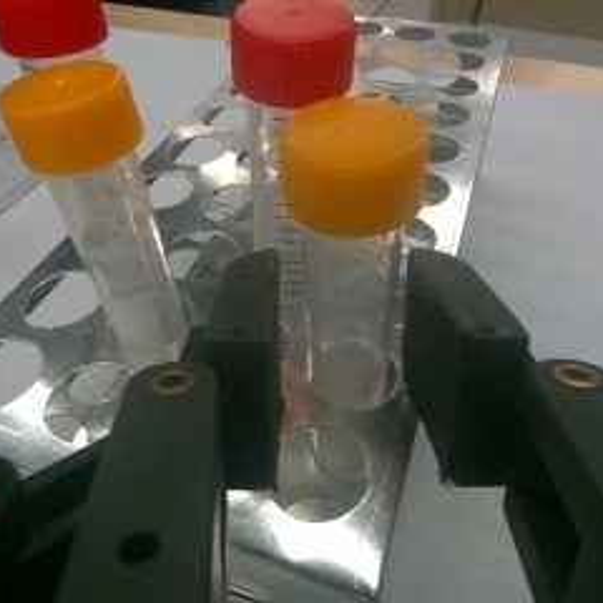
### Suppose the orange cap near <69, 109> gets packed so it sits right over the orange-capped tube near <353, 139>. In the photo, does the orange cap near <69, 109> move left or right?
right

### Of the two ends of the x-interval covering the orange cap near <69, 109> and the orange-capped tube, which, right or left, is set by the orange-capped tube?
right

